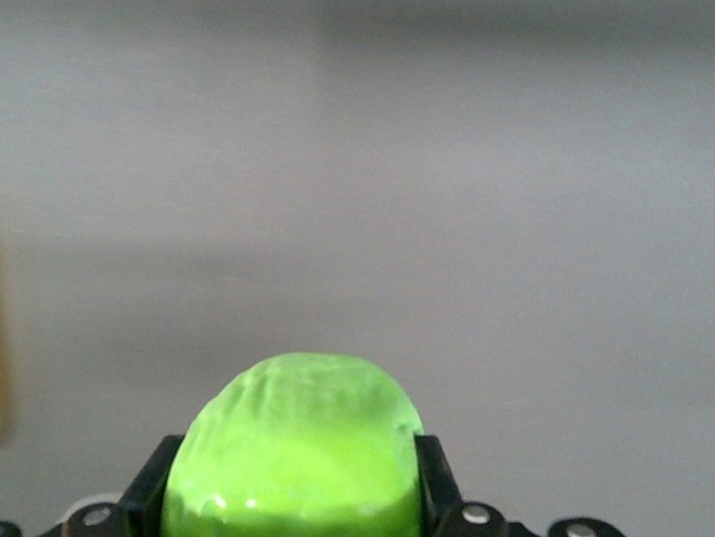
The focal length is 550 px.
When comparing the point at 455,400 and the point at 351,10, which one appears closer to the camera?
the point at 351,10

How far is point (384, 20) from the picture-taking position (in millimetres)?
446

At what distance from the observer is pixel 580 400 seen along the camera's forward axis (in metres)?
0.52

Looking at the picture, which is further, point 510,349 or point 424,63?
point 510,349

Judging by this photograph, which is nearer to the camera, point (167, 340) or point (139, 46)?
point (139, 46)

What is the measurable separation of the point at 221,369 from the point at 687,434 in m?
0.43

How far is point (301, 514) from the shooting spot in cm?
10.1

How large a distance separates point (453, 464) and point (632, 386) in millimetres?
179

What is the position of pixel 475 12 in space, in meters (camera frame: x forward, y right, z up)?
(0.444, 0.094, 0.204)

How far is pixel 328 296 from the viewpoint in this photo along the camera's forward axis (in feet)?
1.64

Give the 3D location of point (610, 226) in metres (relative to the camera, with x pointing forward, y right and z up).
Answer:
(0.479, 0.213, 0.036)

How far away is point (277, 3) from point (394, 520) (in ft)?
1.42

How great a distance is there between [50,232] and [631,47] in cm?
52.0

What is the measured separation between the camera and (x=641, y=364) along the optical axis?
50.6cm

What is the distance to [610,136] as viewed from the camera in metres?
0.46

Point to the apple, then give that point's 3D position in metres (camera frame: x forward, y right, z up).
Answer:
(296, 459), at (0.109, -0.012, -0.038)

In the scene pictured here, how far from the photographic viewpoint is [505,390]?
0.52 m

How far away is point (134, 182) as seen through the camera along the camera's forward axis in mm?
479
